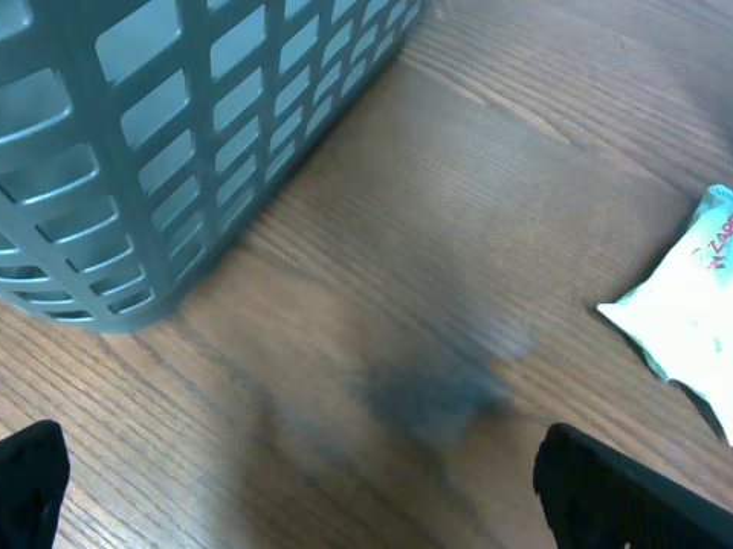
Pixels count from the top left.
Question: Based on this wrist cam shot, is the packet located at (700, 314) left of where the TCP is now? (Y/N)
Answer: N

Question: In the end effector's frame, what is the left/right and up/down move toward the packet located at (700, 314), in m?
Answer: right 0.204 meters and down 0.055 meters

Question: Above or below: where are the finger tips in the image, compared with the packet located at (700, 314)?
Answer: below

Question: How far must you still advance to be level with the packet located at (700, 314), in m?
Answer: ~0.144 meters

